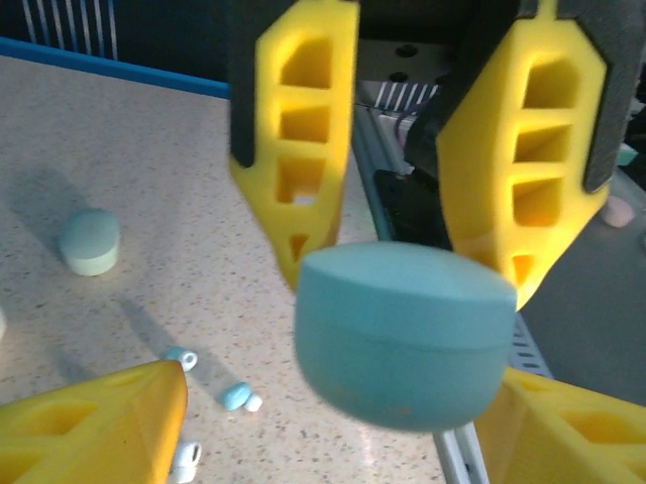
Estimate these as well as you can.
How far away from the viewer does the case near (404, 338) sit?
5.5 cm or so.
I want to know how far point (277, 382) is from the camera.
The depth is 28.6 cm.
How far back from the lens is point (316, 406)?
It's about 28.1 cm away.
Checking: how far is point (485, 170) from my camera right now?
Its depth is about 8.6 cm.
